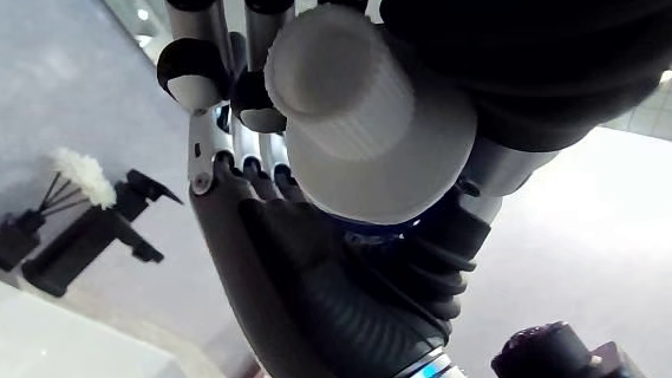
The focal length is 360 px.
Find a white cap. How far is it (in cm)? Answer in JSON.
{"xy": [367, 121], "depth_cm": 7.8}
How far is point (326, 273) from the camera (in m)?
0.114
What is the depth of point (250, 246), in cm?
11.8
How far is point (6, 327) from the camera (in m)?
0.333
